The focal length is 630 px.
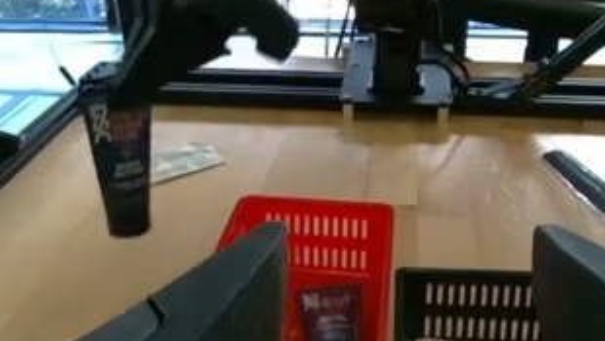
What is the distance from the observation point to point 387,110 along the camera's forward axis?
0.711 metres

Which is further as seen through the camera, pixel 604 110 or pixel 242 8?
pixel 604 110

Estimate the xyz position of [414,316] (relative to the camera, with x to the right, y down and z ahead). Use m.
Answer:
(0.073, 0.093, 0.405)

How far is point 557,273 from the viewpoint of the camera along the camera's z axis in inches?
3.61

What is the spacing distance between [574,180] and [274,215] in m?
0.300

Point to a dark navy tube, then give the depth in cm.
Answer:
(121,164), 44.5 cm

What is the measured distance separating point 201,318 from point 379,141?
23.76 inches

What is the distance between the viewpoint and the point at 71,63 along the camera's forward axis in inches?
123.84

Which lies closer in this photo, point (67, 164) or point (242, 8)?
point (242, 8)

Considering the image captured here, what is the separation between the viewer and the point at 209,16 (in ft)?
1.262

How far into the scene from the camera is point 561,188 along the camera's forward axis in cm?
57.6

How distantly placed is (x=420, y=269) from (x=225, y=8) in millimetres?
200

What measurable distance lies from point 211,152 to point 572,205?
1.159ft

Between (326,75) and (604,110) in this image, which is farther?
(326,75)

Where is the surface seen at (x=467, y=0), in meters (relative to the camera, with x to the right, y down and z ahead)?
(0.259, -0.266, 0.962)

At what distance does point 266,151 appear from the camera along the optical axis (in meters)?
0.656

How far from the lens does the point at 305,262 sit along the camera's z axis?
478 mm

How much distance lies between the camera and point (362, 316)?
42.2 cm
